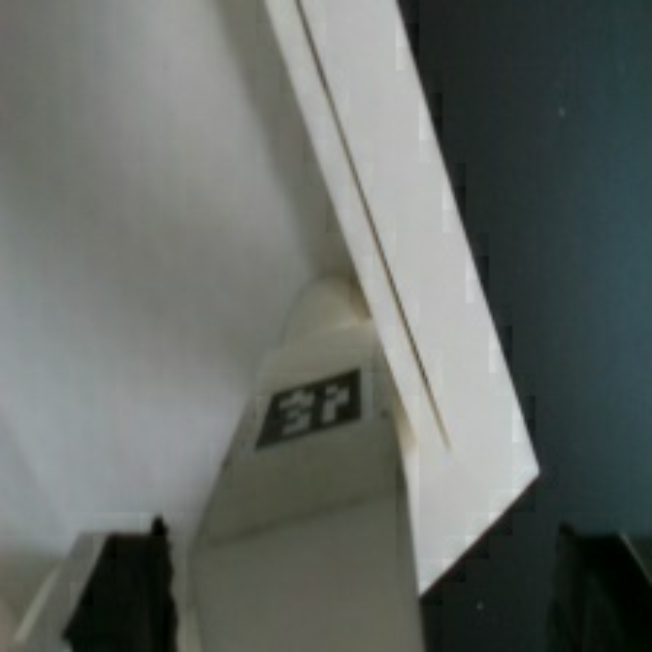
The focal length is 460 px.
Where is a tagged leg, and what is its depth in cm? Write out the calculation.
Location: (307, 481)
Opposite edges: (218, 479), (401, 463)
Size in the image = √((401 - 218)² + (479 - 463)²) = 184 px
True size ≈ 4.0 cm
Depth = focal length · true size / size in the image = 460 · 4.0 / 184 = 10.0 cm
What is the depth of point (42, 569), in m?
0.171
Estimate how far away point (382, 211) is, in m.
0.123
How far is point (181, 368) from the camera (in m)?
0.158
